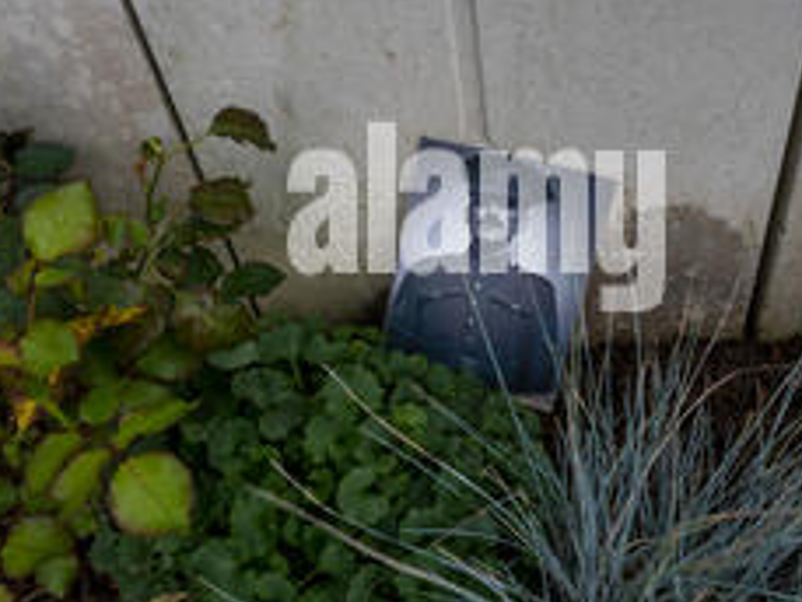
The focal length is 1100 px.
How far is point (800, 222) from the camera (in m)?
0.803
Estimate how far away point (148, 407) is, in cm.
63.1
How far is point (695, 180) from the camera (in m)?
0.791
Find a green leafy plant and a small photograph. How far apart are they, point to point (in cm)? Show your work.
Green leafy plant: pixel (327, 470), depth ~ 66.0 cm
Small photograph: pixel (495, 264), depth ~ 78.8 cm
Offset across the image ~ 16.0 cm
Depth offset = 78.8 - 66.0 = 12.8 cm
Total distance = sqrt(offset across the image**2 + depth offset**2) = sqrt(16.0**2 + 12.8**2) = 20.5 cm
